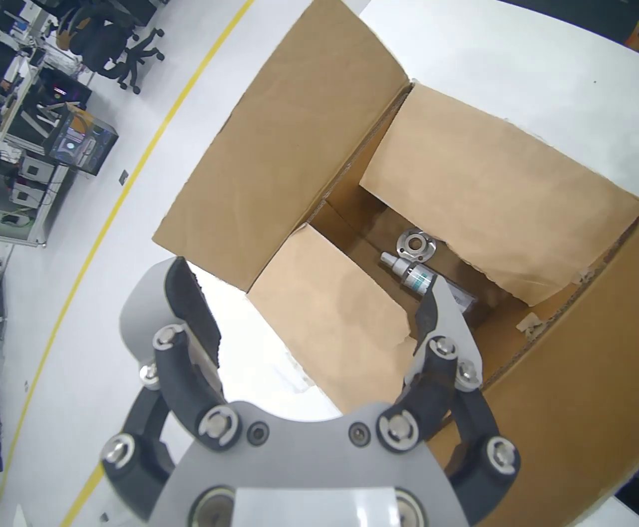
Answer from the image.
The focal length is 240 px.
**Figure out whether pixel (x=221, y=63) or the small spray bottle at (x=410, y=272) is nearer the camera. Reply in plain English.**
Out of the small spray bottle at (x=410, y=272) and pixel (x=221, y=63), closest to the camera is the small spray bottle at (x=410, y=272).

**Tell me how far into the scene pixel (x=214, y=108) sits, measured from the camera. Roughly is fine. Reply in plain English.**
From the viewpoint of this photo, pixel (x=214, y=108) is 159 centimetres away.

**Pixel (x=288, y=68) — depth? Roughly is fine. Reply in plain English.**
Along the camera's viewing axis, pixel (x=288, y=68) is 23 centimetres out.

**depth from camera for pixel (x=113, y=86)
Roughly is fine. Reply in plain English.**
Pixel (x=113, y=86) sits 233 centimetres from the camera.

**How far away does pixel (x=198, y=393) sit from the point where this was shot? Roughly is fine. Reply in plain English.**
Pixel (x=198, y=393) has a depth from the camera of 7 centimetres.

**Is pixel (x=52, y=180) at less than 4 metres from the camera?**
Yes

